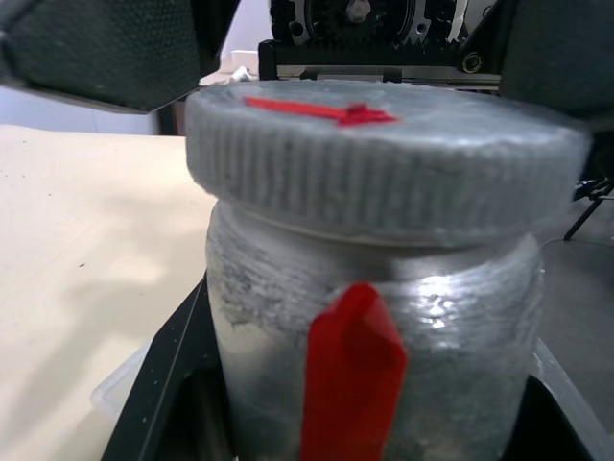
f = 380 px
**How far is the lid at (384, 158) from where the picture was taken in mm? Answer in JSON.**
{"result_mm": 53}

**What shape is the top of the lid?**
The top of the lid is round and flat.

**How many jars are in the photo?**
Just one

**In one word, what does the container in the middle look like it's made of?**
Metal

